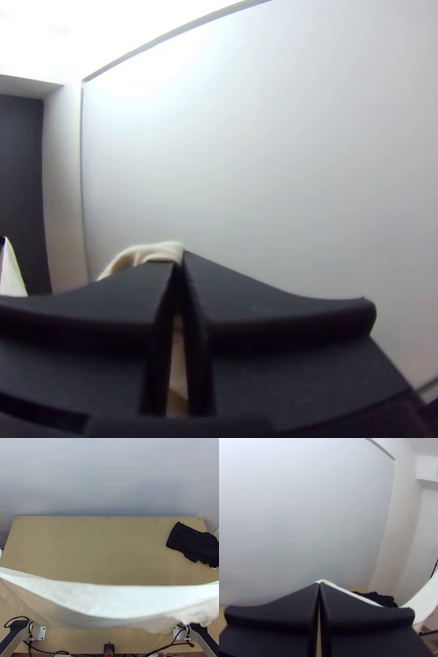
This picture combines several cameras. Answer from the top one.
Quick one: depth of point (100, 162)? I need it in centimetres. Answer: 116.9 cm
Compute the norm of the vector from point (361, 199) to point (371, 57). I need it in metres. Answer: 0.368 m
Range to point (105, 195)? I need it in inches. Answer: 46.5 in
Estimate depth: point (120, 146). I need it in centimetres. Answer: 108.1 cm
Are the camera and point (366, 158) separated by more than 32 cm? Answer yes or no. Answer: Yes
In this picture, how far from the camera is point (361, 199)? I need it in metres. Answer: 0.645 m
